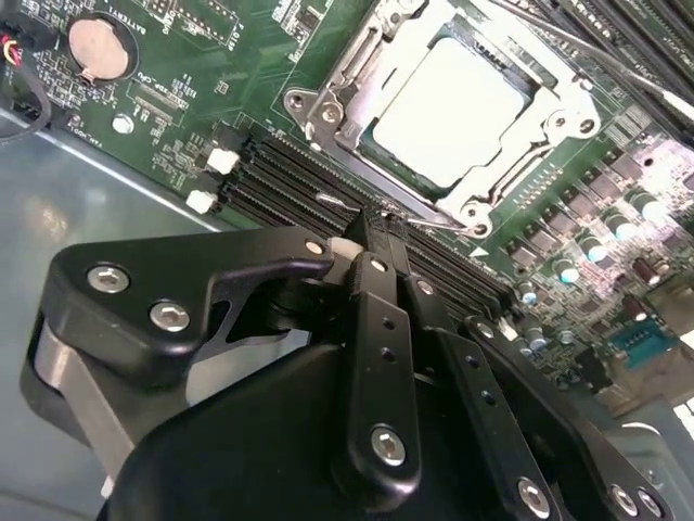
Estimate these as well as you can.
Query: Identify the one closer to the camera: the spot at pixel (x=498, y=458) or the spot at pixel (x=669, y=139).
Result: spot at pixel (x=498, y=458)
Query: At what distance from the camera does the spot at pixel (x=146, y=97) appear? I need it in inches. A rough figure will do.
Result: 6
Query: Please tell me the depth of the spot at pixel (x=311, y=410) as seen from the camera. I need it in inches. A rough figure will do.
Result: 3
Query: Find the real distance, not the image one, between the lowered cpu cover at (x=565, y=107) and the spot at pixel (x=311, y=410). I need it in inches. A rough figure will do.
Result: 6
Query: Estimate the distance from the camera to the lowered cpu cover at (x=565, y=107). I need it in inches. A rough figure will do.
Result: 6
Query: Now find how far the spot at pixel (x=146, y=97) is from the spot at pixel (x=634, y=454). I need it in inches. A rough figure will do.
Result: 10
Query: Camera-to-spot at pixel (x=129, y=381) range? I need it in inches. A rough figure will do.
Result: 3
